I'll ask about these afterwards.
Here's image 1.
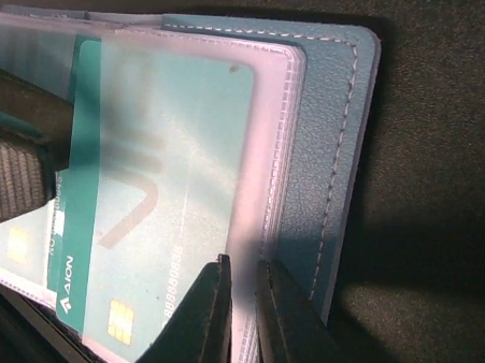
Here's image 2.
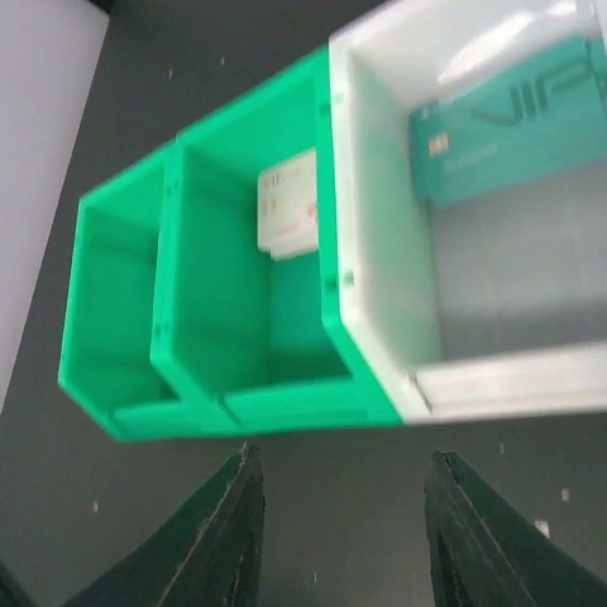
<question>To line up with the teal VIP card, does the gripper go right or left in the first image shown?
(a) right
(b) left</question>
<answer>(b) left</answer>
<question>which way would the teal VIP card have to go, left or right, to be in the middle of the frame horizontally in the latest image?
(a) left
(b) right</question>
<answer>(a) left</answer>
